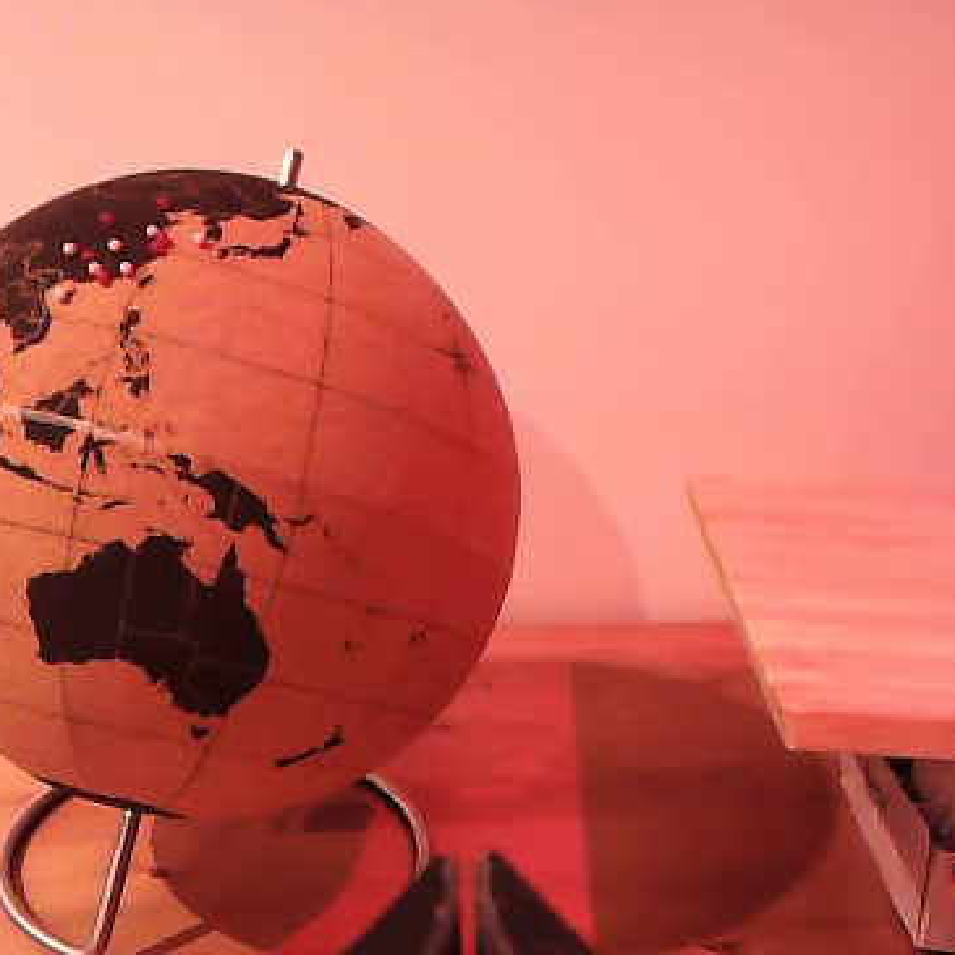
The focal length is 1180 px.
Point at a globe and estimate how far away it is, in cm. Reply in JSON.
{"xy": [194, 461], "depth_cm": 36.8}
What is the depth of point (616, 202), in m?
0.70
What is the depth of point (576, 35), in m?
0.65
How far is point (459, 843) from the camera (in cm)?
60.0
